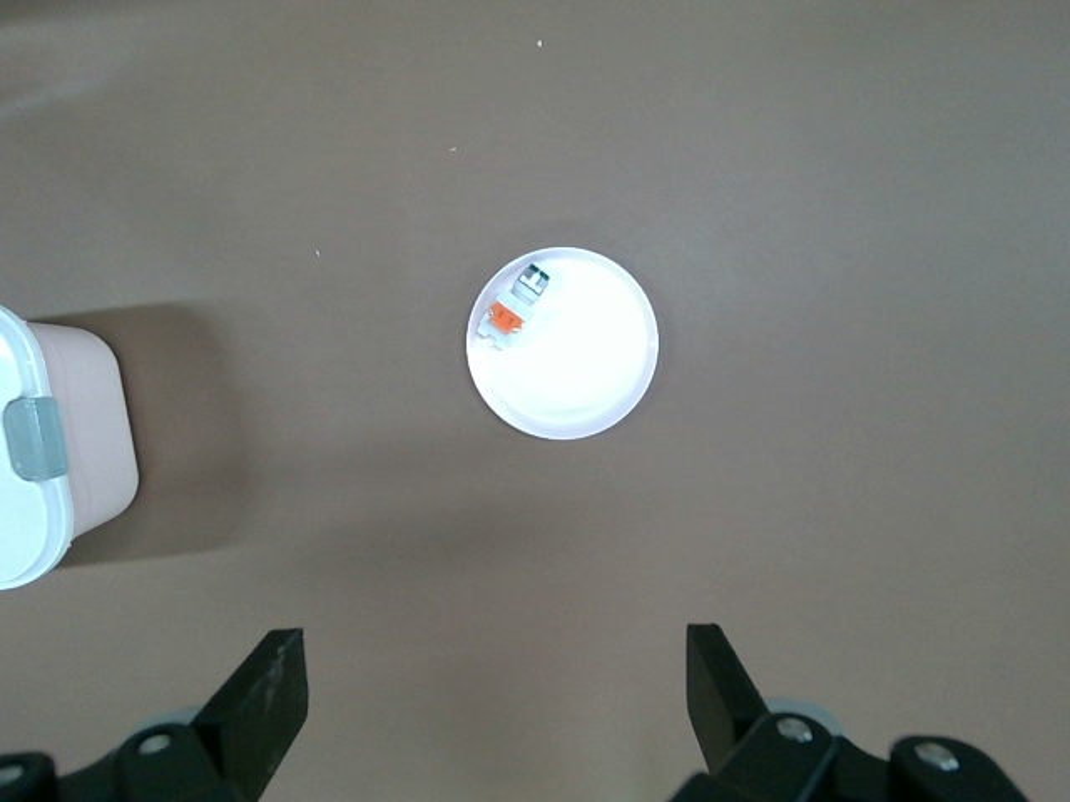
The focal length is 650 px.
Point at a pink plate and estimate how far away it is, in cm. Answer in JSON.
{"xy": [585, 376], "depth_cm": 63.9}
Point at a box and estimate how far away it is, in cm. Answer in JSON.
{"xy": [50, 453], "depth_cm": 50.8}
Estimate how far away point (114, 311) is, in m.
0.65
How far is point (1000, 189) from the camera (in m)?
0.61
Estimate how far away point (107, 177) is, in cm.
63.8
